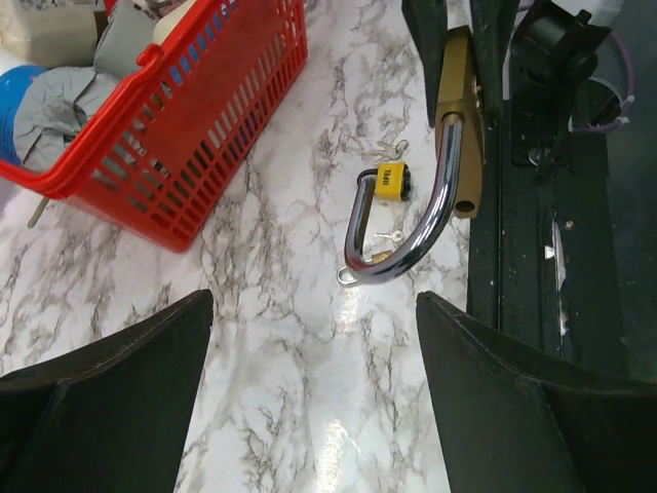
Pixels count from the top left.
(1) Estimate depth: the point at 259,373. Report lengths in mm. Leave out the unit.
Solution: 466
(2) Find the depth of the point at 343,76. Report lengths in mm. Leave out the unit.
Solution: 624
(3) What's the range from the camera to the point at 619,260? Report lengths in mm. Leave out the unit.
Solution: 450
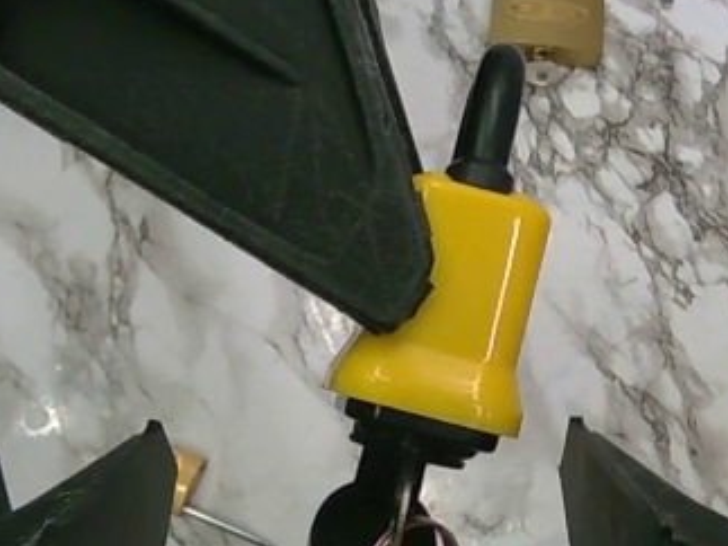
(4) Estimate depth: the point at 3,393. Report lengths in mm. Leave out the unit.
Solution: 444
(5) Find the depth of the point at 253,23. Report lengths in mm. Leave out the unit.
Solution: 126
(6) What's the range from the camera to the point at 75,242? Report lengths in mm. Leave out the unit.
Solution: 481
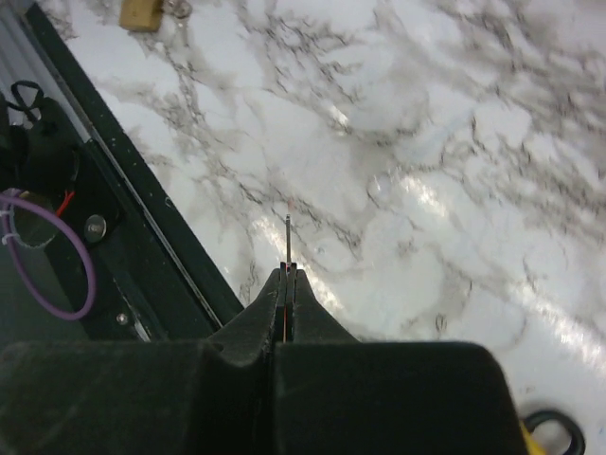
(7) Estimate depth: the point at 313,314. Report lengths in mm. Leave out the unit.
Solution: 97
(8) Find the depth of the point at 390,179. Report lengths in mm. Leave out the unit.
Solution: 301
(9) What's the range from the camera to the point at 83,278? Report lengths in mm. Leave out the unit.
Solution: 394
